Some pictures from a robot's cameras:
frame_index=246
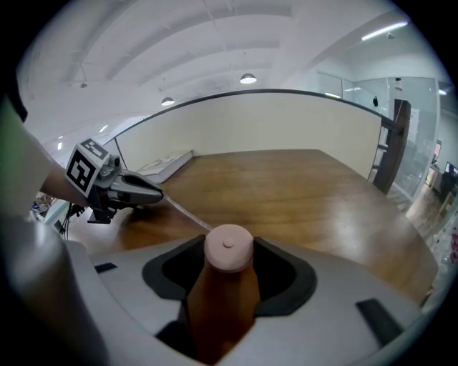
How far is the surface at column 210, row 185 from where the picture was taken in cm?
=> 26.9
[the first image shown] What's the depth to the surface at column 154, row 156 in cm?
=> 56.5
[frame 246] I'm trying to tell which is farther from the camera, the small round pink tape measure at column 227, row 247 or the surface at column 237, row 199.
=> surface at column 237, row 199
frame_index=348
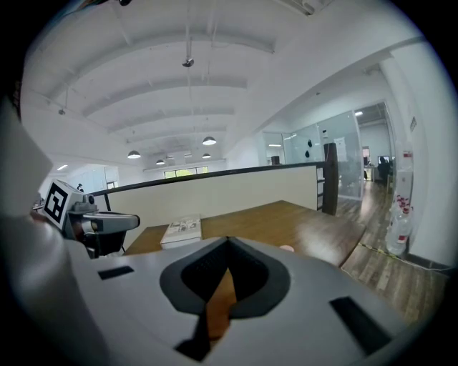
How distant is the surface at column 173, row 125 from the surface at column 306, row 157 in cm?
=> 525.9
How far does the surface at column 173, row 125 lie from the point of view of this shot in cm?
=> 370.0
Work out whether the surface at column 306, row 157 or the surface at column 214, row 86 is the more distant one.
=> surface at column 306, row 157
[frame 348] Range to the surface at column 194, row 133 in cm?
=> 448.0
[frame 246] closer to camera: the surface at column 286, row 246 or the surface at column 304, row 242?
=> surface at column 286, row 246
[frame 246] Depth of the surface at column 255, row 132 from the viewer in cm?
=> 44.9
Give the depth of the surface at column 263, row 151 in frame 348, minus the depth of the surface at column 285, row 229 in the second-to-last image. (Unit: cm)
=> 339.2
